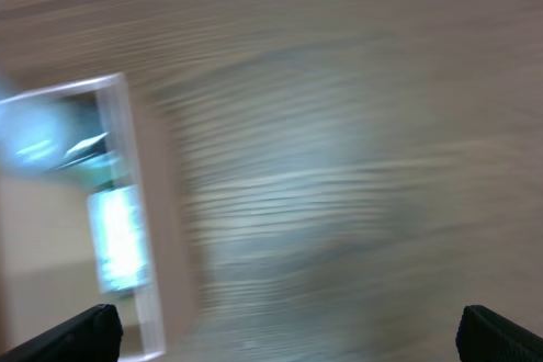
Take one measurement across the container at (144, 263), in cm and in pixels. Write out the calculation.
Real span ≈ 8.5 cm
Edges: (112, 190), (126, 289)
Span in the image = √((126 - 112)² + (289 - 190)²) = 100 px
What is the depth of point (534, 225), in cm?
31.3
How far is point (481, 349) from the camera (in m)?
0.084
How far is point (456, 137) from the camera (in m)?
0.322
